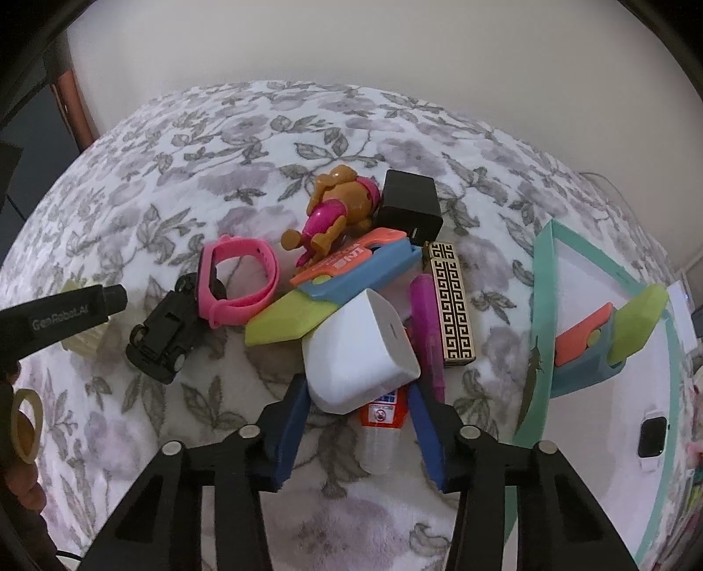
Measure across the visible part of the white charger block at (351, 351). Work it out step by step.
Physical size ≈ 4.1 cm
Endpoints: (333, 313), (375, 398)
Size in the image = sqrt((375 - 333)^2 + (398 - 313)^2) = 95 px
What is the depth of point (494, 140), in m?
0.274
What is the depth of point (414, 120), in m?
0.275
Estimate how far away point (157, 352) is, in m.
0.109
